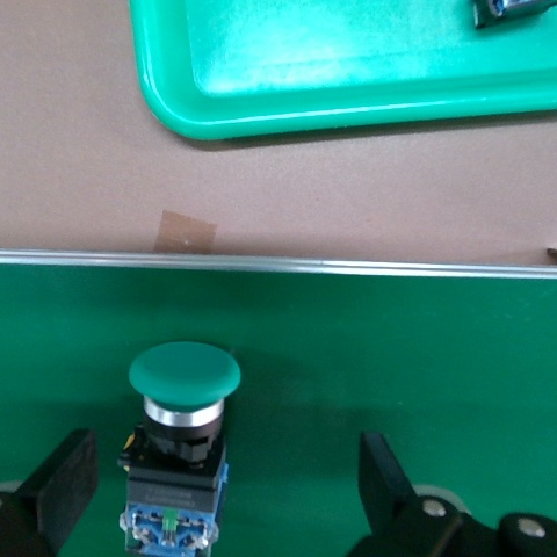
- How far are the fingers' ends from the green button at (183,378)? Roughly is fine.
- ~0.03 m
